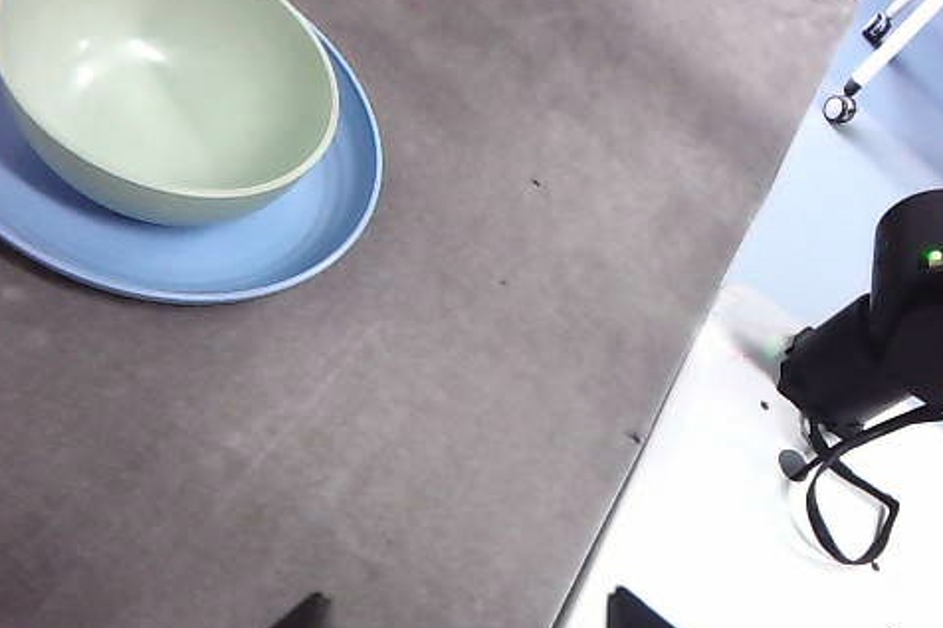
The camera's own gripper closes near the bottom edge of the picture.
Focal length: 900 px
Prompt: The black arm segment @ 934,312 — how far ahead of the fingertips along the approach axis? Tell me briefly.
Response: Looks like 11.7 inches.

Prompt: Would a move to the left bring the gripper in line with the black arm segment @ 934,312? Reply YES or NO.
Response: NO.

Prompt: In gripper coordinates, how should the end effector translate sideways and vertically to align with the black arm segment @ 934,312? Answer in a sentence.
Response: It's 8.3 inches right and 1.4 inches down.

